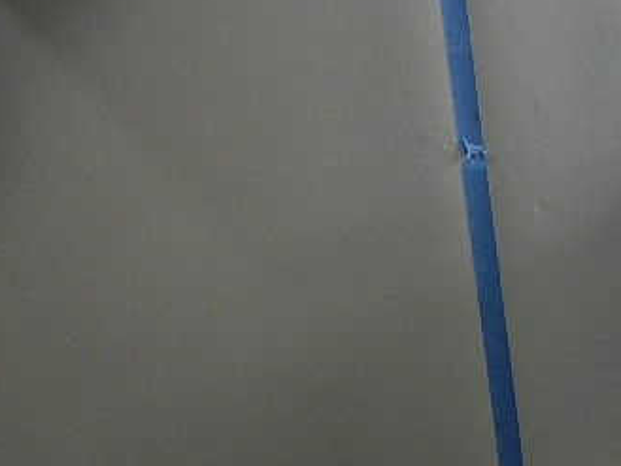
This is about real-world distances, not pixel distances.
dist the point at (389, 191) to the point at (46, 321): 146 millimeters.
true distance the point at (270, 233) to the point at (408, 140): 65 millimeters.
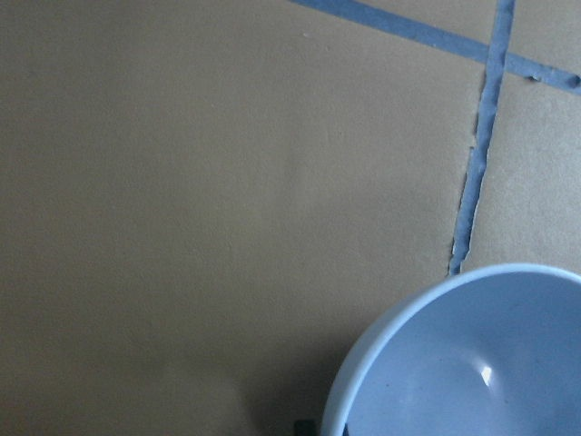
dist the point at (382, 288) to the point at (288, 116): 88 millimeters.
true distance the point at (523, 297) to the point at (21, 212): 203 millimeters.
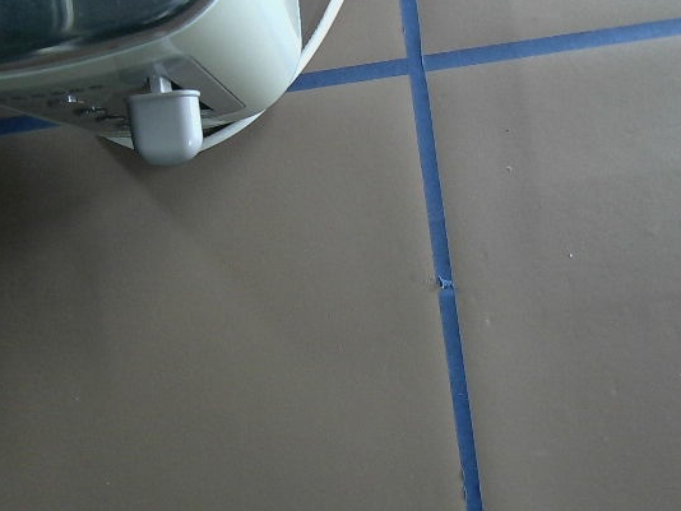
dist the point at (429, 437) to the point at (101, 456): 204 millimeters.
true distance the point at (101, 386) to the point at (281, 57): 230 millimeters.
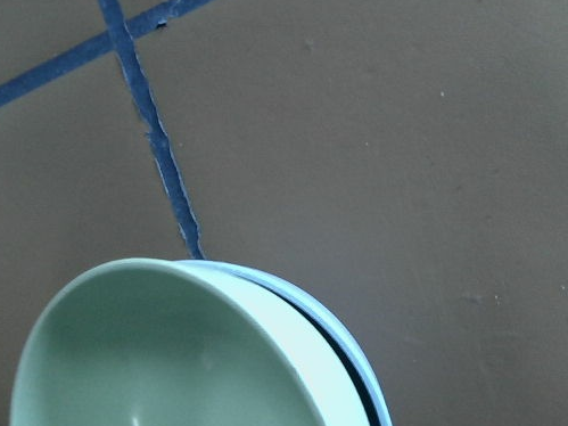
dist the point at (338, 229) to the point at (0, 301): 177 millimeters.
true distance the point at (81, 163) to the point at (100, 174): 12 millimeters.
